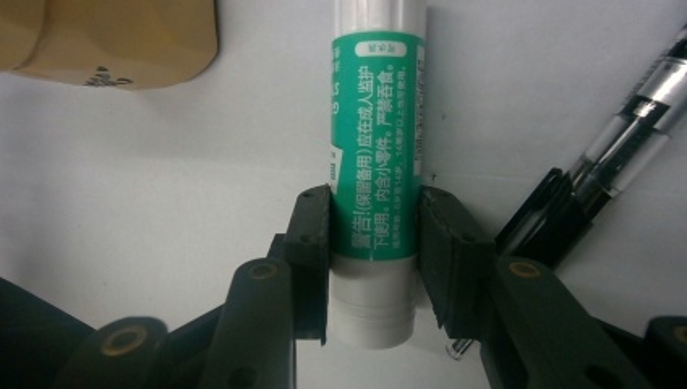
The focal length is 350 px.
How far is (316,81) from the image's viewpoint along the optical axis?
0.399 feet

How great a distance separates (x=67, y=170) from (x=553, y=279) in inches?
10.73

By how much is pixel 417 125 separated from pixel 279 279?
0.146 feet

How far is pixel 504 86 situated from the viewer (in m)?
0.09

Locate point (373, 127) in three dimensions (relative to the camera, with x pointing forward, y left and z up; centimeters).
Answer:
(7.7, -0.7, 1.5)

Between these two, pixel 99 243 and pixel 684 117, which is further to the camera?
pixel 99 243

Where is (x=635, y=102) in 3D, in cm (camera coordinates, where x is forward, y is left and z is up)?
(7.2, -6.1, 1.9)

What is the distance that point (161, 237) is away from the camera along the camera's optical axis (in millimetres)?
183

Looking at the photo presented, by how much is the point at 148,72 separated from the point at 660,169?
0.514 feet

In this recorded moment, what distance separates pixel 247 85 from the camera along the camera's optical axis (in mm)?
137

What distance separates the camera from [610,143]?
7.6 centimetres

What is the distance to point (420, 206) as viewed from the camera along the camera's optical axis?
0.275ft

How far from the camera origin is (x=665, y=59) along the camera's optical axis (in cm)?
7.0

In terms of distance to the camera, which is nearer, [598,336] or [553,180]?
[598,336]

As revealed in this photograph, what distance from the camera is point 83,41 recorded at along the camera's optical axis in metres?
0.10

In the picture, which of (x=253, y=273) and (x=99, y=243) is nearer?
(x=253, y=273)

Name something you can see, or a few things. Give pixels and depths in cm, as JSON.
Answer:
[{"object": "black pen", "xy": [622, 138], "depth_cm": 7.4}, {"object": "green-and-white tube", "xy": [376, 122], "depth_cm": 7.7}]

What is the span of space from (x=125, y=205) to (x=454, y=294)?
192 mm
